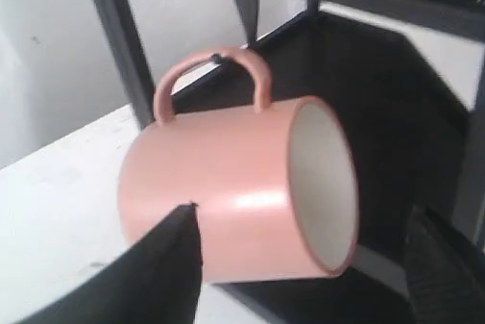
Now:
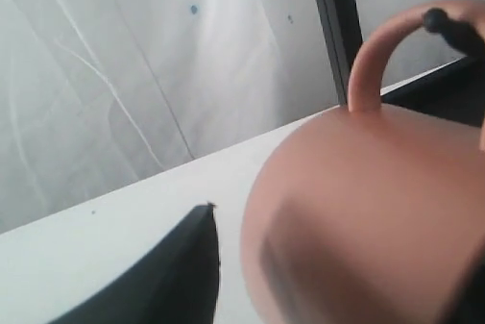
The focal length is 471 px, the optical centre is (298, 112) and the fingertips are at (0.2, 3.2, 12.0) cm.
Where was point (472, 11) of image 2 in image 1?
[232, 51]
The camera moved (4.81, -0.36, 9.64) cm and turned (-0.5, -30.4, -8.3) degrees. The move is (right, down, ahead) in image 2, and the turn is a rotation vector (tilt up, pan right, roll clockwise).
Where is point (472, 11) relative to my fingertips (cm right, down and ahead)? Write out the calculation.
Same point in image 1: (232, 51)
Lens distortion: small
Without the rotation = (232, 51) rotated by (0.5, 30.4, 8.3) degrees = (503, 52)
Parallax in y = 52 − 11 = 41 px
Pixels from centre = 52 − 112 = -60 px
Depth = (focal length × move down − pixels from centre × move ahead) ÷ parallax = (471 × (-0.36) − (-60) × 9.64) ÷ 41 = (-169.56 − (-578.4)) ÷ 41 = 408.84 ÷ 41 = 10.0 cm
Right of the camera = (x − centre x) × depth ÷ focal length = (472 − 298) × 10.0 ÷ 471 = 3.7 cm
Down from the camera = (y − centre y) × depth ÷ focal length = (11 − 112) × 10.0 ÷ 471 = -2.1 cm
Offset = (right, down, depth) − fingertips = (3.7, -2.1, 10.0) − (0.2, 3.2, 12.0) = (3.5, -5.3, -2.0) cm
Between the fingers? no
